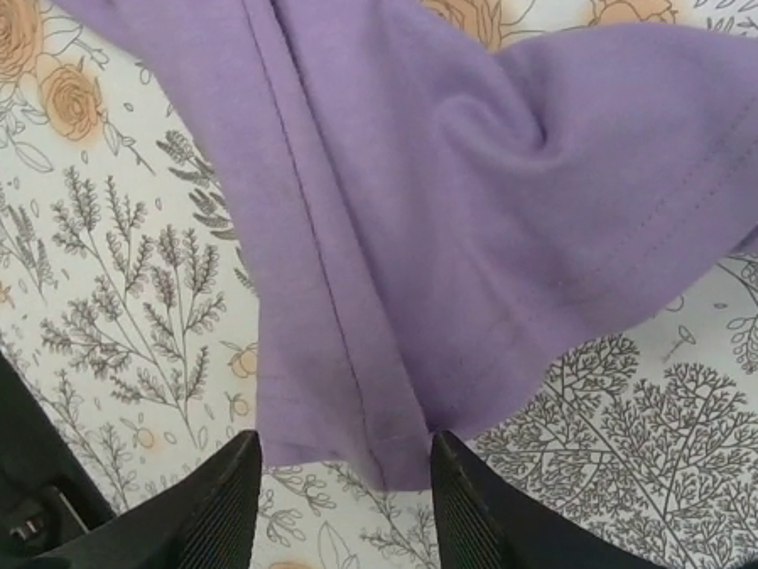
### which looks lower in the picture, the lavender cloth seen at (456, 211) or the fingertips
The fingertips

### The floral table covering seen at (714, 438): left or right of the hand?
Right

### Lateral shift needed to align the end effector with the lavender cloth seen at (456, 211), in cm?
Right by 2.9 centimetres

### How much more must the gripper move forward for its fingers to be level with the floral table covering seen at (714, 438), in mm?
28 millimetres

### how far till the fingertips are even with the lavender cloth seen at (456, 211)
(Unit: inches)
2.4 inches

